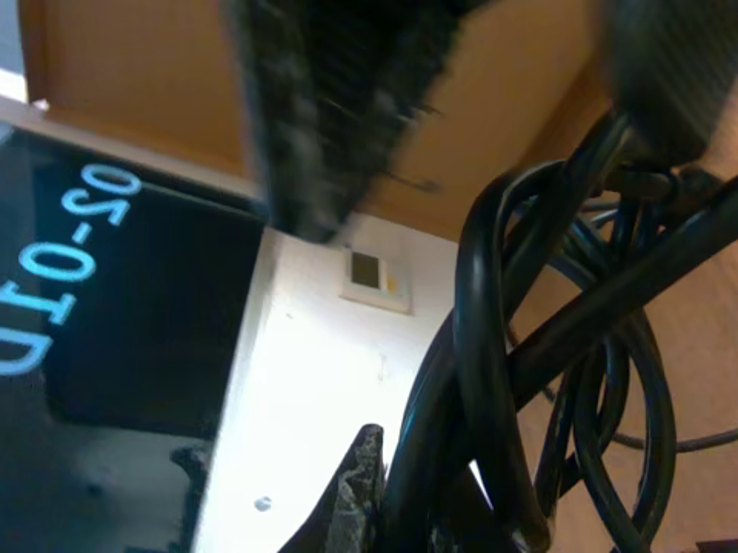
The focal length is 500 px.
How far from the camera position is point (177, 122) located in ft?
2.953

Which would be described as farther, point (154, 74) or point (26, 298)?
point (154, 74)

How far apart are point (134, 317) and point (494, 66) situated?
2.183 ft

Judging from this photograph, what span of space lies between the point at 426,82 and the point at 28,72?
94.8 centimetres

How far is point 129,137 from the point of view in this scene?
3.037ft

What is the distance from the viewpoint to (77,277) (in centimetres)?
74.0

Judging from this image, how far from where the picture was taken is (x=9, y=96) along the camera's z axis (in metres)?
0.885

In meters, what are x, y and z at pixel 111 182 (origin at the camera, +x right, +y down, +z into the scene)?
(-0.434, -0.161, 0.889)

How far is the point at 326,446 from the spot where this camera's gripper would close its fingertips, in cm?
57.7

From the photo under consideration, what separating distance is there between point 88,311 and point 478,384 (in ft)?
2.440

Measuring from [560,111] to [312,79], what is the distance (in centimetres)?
82.4

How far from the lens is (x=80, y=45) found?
815 millimetres

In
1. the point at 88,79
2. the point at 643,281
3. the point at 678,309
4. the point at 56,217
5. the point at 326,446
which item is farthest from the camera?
the point at 88,79

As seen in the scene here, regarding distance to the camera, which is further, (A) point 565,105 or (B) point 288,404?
(A) point 565,105

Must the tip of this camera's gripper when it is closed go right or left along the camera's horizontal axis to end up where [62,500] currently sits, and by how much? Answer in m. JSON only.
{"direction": "left", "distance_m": 0.327}

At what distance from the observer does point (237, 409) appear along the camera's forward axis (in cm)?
64.5

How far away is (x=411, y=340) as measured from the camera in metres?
0.817

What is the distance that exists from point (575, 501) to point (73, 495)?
0.553 m

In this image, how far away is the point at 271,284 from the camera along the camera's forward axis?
2.629ft

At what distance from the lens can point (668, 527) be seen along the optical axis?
17.22 inches

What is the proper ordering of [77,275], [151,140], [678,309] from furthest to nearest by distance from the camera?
[151,140] → [77,275] → [678,309]

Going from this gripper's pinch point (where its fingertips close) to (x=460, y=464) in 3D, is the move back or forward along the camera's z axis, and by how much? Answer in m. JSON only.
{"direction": "back", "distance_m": 0.019}

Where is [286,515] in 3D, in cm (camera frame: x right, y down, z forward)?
(-9.0, 26.7, 56.5)

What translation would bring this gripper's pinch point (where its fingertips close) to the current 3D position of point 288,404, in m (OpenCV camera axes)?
(-0.111, 0.133, 0.566)

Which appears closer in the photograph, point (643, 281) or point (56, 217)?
point (643, 281)

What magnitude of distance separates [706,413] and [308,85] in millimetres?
492

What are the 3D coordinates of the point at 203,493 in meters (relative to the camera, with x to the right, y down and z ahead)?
(-0.188, 0.251, 0.591)
